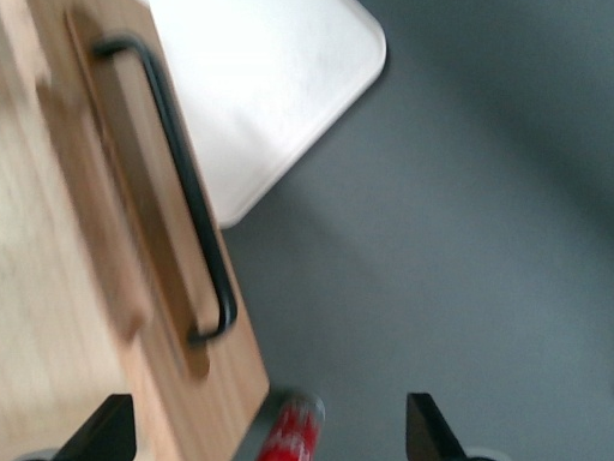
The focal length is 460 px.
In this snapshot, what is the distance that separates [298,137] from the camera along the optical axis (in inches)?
19.38

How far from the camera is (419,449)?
121 mm

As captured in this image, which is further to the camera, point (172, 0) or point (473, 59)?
point (172, 0)

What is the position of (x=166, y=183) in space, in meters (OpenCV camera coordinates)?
(-0.068, -0.023, 0.222)

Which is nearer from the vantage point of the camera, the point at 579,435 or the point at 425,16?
the point at 425,16

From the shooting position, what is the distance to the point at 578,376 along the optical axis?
480 millimetres

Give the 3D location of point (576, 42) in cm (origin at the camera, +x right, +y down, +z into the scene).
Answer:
(25.0, -17.4, 43.8)

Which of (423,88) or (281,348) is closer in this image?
(423,88)

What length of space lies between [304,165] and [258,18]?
0.157m

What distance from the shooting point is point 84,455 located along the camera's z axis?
0.344 ft

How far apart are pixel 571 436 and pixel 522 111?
0.345 metres

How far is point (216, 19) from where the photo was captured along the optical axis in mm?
489

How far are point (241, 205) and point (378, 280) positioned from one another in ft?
0.560

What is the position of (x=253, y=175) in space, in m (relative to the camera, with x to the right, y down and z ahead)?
(-0.059, -0.059, 0.506)

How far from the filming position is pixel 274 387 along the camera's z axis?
0.542 metres

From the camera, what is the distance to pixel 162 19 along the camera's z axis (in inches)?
19.61

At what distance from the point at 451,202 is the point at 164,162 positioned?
332mm

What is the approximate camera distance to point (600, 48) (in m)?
0.435

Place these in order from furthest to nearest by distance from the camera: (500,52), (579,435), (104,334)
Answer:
(579,435), (500,52), (104,334)

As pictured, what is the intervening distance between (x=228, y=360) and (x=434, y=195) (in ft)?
1.006

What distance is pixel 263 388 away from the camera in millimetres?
305

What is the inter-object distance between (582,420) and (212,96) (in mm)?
524

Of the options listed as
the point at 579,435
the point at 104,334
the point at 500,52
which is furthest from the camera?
the point at 579,435
